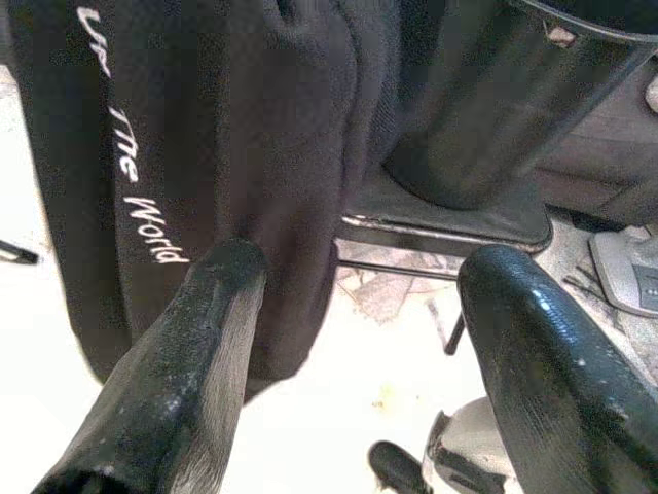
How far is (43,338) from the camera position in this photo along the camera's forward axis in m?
0.726

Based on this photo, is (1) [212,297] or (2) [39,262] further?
(2) [39,262]

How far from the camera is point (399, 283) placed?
0.973 m

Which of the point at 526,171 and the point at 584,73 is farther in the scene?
the point at 526,171

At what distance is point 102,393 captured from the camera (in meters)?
0.059

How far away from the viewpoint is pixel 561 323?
0.067m

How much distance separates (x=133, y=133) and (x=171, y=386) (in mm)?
124

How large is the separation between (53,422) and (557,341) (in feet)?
2.685

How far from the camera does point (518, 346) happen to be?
73mm

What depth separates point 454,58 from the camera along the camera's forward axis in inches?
17.38

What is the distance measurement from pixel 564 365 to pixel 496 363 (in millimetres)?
22

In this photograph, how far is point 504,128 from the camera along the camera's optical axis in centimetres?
48.0

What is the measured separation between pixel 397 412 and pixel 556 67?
651 millimetres

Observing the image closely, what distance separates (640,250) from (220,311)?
4.693ft

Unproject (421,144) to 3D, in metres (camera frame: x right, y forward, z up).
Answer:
(0.120, 0.535, 0.140)

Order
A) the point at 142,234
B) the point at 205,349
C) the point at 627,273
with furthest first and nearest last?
the point at 627,273
the point at 142,234
the point at 205,349

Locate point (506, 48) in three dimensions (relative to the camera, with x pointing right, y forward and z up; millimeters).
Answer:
(178, 408, 204)

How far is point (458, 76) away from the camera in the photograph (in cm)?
45.4

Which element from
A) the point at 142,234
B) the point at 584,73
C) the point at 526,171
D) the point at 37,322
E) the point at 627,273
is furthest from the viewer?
the point at 627,273

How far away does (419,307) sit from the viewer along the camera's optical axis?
3.127 ft

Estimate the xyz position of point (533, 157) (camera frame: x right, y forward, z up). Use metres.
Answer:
(0.257, 0.513, 0.119)

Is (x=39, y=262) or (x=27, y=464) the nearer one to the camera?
(x=27, y=464)

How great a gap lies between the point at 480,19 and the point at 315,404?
66.6cm
